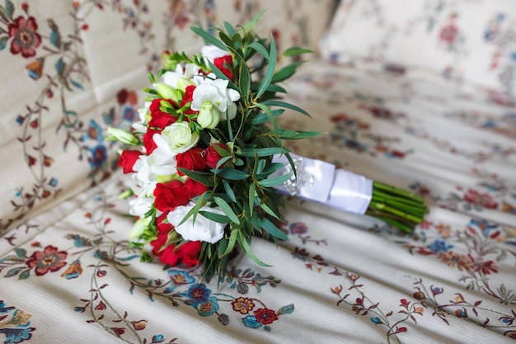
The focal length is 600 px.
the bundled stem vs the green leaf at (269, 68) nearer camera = The green leaf.
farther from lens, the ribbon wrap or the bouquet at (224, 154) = The ribbon wrap.
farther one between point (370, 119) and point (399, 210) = Point (370, 119).
